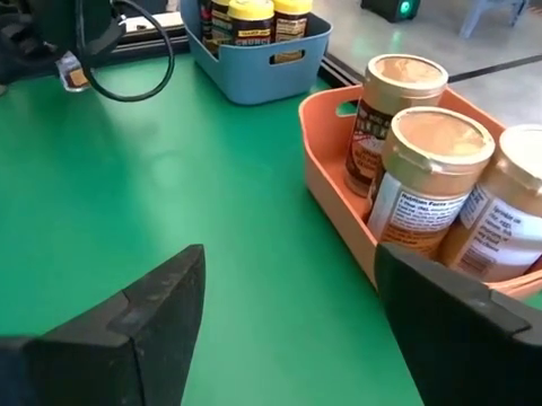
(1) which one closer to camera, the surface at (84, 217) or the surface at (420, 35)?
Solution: The surface at (84, 217)
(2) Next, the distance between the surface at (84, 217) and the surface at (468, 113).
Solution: 34.2 centimeters
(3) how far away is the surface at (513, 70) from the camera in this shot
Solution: 268.7 centimeters
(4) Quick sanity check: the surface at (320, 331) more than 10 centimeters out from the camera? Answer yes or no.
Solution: Yes
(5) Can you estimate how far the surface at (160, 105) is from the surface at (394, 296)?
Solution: 41.8 centimeters
